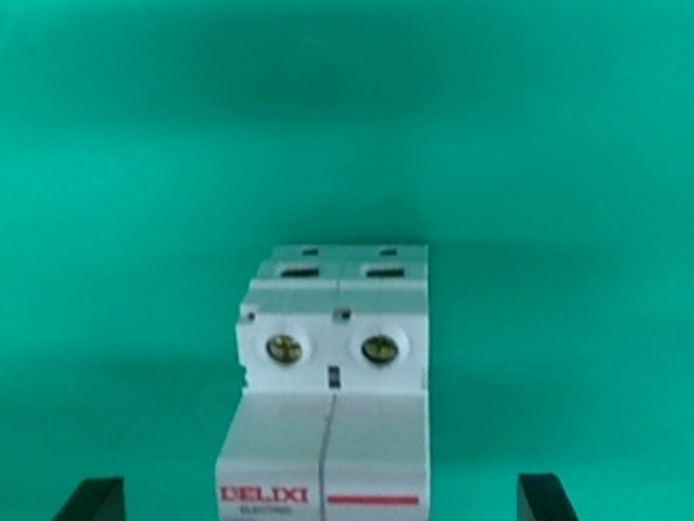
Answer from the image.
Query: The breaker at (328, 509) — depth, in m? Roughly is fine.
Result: 0.14m
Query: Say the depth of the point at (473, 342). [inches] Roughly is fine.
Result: 8in
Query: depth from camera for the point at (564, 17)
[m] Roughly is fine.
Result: 0.17m
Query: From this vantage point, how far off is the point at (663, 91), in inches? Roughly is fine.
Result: 7in
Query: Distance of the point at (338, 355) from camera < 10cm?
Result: Nope
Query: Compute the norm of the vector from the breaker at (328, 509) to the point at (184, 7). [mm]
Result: 107mm
